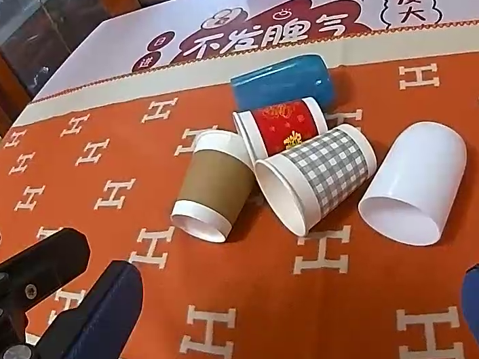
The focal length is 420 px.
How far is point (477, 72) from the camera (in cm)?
44.8
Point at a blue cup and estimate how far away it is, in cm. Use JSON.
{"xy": [283, 82], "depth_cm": 43.3}
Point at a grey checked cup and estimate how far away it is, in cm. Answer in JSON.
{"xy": [317, 176], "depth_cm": 32.6}
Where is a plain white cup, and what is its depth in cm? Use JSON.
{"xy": [412, 183], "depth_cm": 29.9}
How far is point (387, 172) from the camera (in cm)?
32.0
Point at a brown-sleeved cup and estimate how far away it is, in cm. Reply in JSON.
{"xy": [213, 190], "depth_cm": 35.4}
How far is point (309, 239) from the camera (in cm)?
35.6
